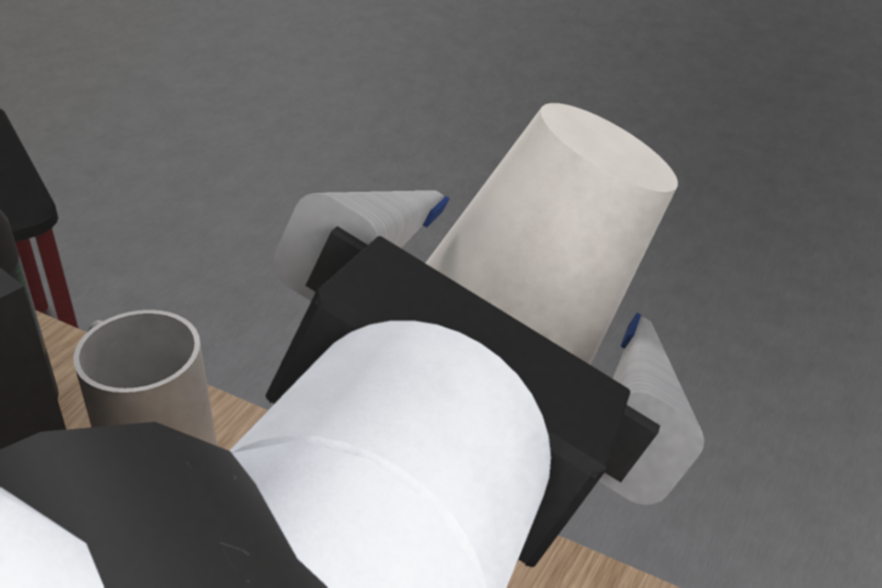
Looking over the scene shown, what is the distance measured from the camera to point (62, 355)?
72.8 centimetres

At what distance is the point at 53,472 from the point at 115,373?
46.5 cm

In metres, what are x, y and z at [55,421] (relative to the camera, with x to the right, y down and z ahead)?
(-0.181, 0.060, 0.484)

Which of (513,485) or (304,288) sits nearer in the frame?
(513,485)

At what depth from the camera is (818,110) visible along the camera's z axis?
111.81 inches

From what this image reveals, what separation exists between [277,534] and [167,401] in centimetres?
39.6

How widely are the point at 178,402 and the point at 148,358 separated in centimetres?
6.5

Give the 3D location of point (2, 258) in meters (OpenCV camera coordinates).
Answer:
(-0.257, -0.021, 0.603)

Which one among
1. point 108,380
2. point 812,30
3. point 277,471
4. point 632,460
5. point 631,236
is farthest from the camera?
point 812,30

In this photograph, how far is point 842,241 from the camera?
7.736ft

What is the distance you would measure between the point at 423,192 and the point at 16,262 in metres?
0.326

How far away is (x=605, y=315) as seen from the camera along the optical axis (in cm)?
42.2

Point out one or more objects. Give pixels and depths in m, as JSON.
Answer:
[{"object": "cup", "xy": [560, 226], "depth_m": 0.394}]

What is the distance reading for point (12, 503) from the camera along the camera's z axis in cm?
15.6

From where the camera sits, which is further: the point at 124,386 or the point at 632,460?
the point at 124,386

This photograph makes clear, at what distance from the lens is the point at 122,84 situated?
9.439ft

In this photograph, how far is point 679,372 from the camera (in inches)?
78.84

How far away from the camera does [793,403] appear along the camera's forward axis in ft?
6.370
